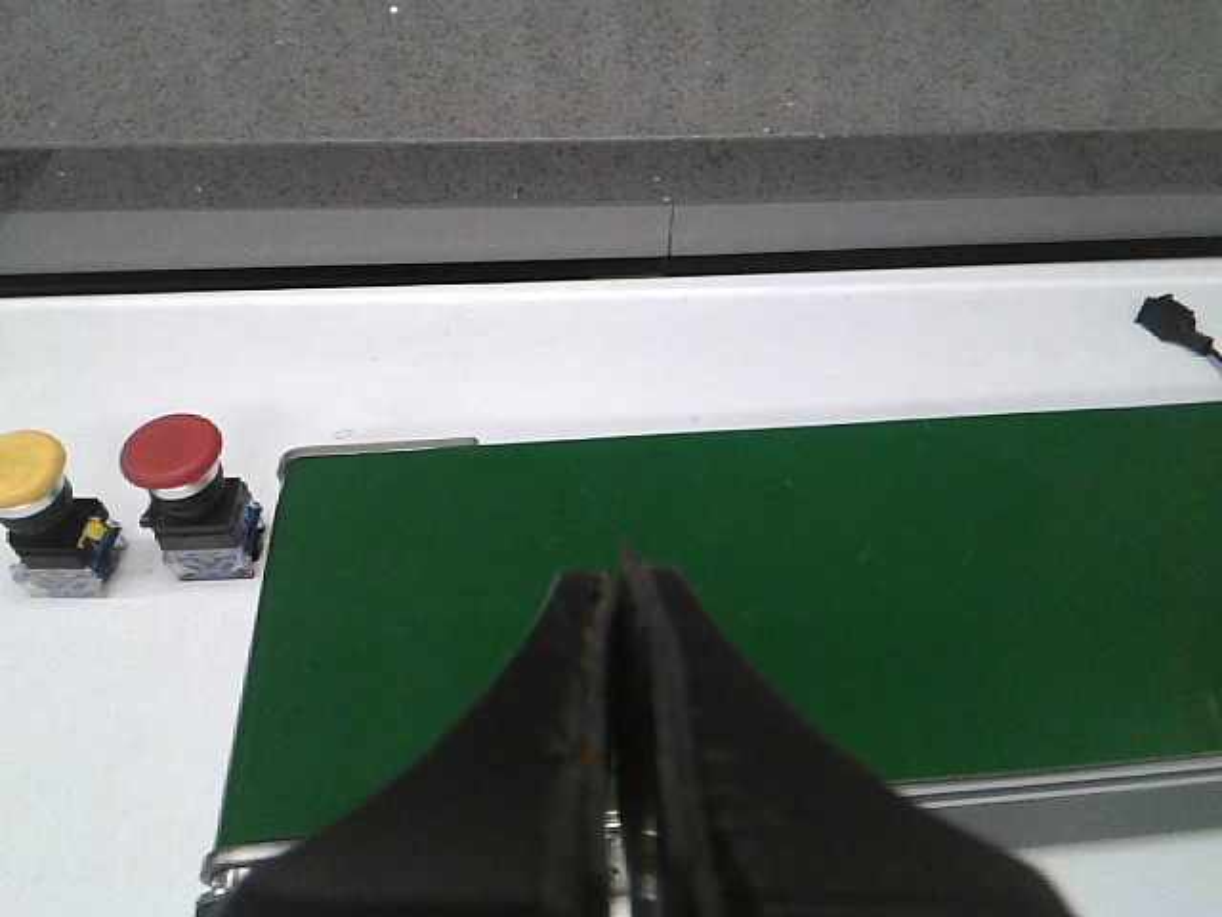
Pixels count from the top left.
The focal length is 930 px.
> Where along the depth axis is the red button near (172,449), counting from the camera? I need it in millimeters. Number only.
370
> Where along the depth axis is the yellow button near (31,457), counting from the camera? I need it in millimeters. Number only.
366
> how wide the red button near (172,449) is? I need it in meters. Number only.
0.036
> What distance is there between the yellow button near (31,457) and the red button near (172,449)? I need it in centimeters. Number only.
5.3
